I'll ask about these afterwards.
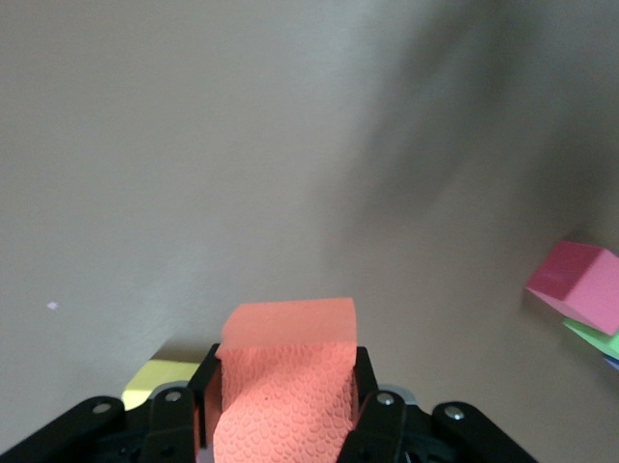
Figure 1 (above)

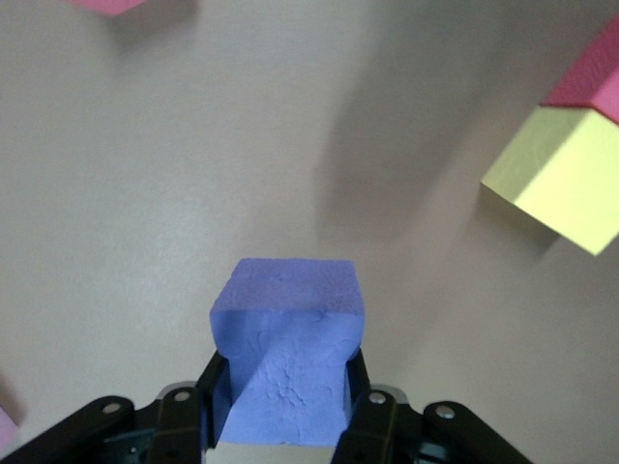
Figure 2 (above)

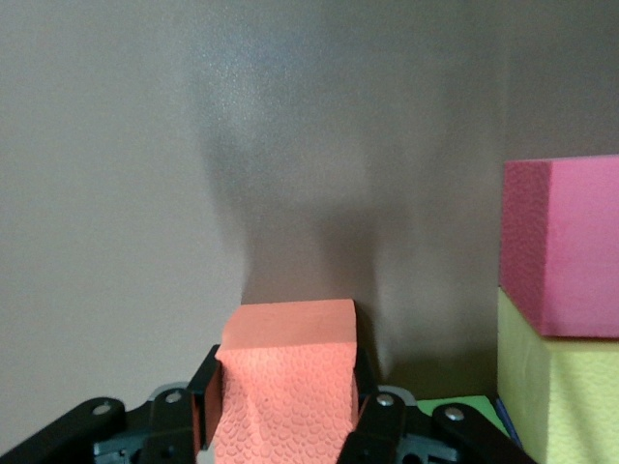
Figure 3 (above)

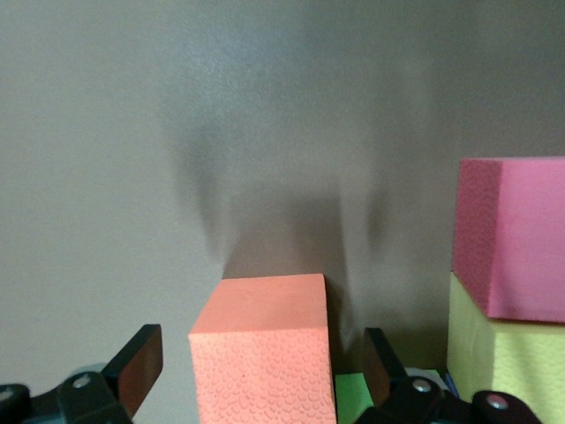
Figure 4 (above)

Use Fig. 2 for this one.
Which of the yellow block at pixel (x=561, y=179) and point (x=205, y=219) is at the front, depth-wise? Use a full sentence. Of the yellow block at pixel (x=561, y=179) and point (x=205, y=219), the one in front from the camera's view is the yellow block at pixel (x=561, y=179).
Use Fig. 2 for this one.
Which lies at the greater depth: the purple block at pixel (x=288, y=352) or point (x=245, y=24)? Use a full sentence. Of the purple block at pixel (x=288, y=352) and point (x=245, y=24), the one with the larger depth is point (x=245, y=24).
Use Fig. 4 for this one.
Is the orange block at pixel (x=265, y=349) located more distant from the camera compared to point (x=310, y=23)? no
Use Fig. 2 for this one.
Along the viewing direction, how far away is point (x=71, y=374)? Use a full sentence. From where the picture was taken, point (x=71, y=374) is about 34.4 cm away.
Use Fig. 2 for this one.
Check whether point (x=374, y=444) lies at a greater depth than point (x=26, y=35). no
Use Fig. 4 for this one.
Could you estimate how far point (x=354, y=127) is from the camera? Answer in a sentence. The distance from the camera to point (x=354, y=127) comes out to 17.6 cm.
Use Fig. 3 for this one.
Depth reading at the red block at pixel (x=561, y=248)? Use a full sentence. The red block at pixel (x=561, y=248) lies at roughly 12.3 cm from the camera.
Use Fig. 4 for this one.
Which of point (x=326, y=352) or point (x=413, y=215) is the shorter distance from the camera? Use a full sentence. Between point (x=326, y=352) and point (x=413, y=215), the one more in the foreground is point (x=326, y=352).
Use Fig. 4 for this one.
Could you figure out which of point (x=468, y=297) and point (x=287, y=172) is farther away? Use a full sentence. Of point (x=468, y=297) and point (x=287, y=172), the one with the larger depth is point (x=287, y=172).
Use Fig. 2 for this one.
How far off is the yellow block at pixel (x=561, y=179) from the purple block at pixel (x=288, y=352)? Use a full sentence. Going straight from the purple block at pixel (x=288, y=352) to the yellow block at pixel (x=561, y=179) covers 17.6 cm.
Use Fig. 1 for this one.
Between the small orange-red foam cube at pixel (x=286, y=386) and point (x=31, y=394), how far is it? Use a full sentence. Measured point to point, point (x=31, y=394) and the small orange-red foam cube at pixel (x=286, y=386) are 38.9 cm apart.
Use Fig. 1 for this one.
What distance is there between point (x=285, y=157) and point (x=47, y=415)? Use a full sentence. Measured in 3D, the distance from point (x=285, y=157) to point (x=47, y=415) is 36.5 cm.
